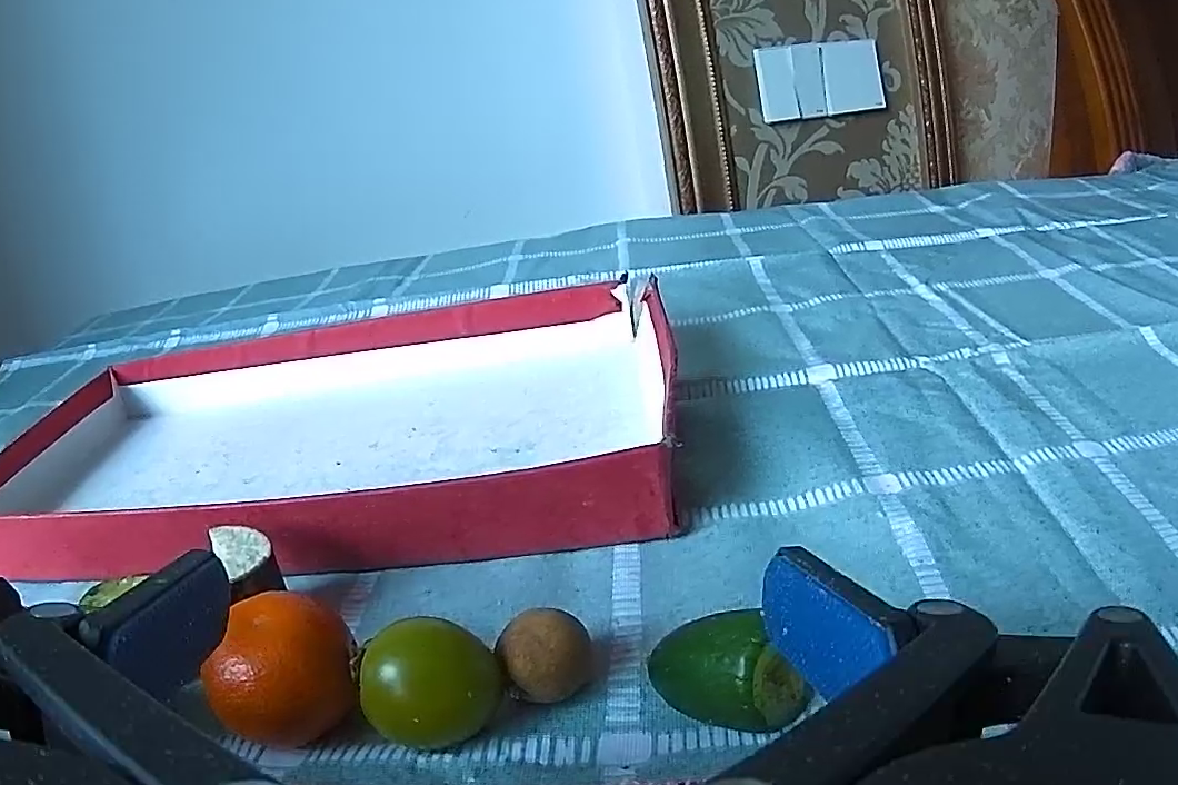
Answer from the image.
### If the robot grabbed the green tomato at (428,678) when it meant to grab the green fruit at (706,668), did it err to the left or right?
Left.

### In a mirror-image copy of the picture, is the green fruit at (706,668) farther left than the green tomato at (428,678)?
Yes.

